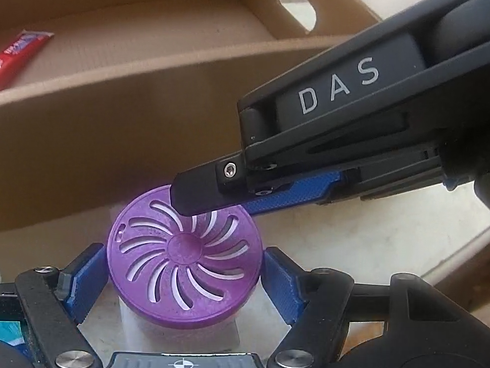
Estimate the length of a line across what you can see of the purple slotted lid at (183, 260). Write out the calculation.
True span ≈ 6.1 cm
Opposite edges: (108, 239), (256, 282)
Apparent span = √((256 − 108)² + (282 − 239)²) = 154 px
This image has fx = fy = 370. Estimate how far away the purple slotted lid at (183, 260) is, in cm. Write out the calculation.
Distance = focal length × true span ÷ apparent span = 370 × 6.1 ÷ 154 = 14.7 cm
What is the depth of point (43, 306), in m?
0.08
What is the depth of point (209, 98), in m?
0.20
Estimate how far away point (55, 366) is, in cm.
6.0
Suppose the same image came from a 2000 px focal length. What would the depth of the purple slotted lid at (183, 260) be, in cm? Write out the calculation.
Distance = focal length × true span ÷ apparent span = 2000 × 6.1 ÷ 154 = 79.2 cm
